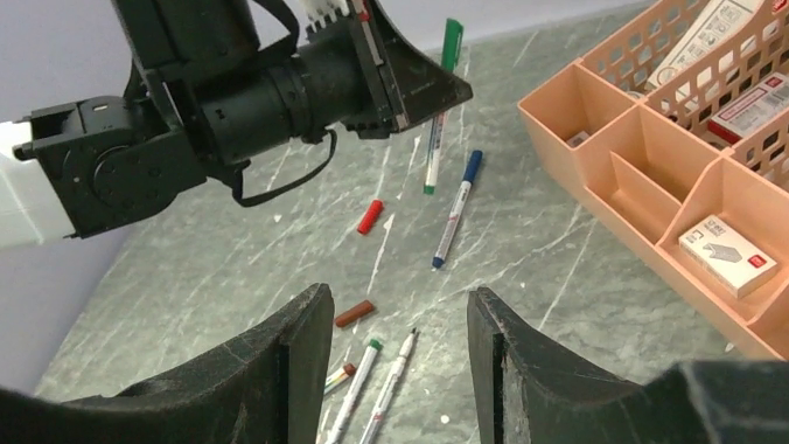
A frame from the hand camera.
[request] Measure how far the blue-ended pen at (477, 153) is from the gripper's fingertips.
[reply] 418mm.
